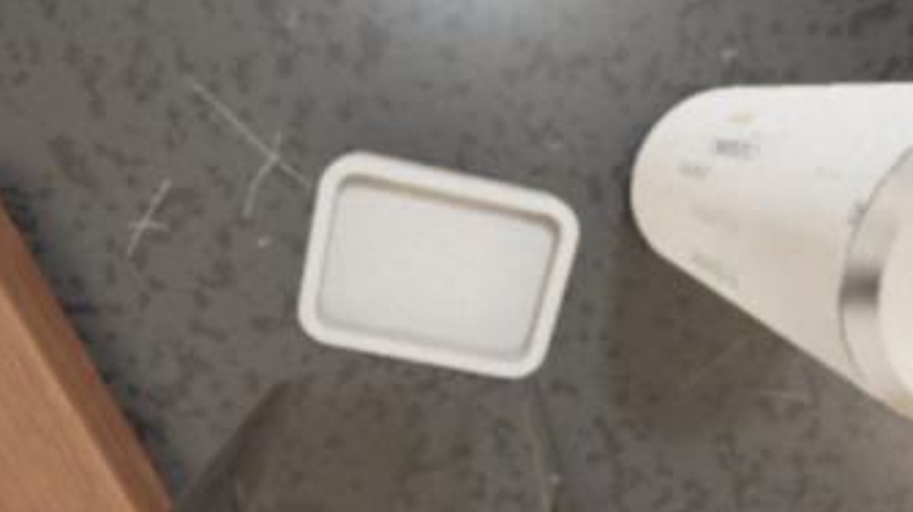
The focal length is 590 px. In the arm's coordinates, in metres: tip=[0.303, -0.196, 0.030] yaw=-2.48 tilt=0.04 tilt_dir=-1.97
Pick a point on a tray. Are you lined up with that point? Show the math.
Tray: pixel (434, 265)
Spot straight below the gripper: (416, 286)
Error right in the picture: about 0.008 m
Error up in the picture: about 0.008 m
Picture right, in the arm's axes = (cos(yaw), sin(yaw)) = (cos(-2.48), sin(-2.48)) = (-0.789, -0.614)
Picture up, in the arm's axes = (-sin(yaw), cos(yaw)) = (0.614, -0.789)
Move = error right * picture right + error up * picture up = 0.008 * (-0.789, -0.614) + 0.008 * (0.614, -0.789) = (-0.001, -0.011) m
New position = tip + move = (0.303, -0.196) + (-0.001, -0.011) = (0.302, -0.207) m
Length of the move = sqrt((-0.001)^2 + (-0.011)^2) = 0.011 m
Lined up (within 0.02 m)? 0.011 < 0.02, so yes
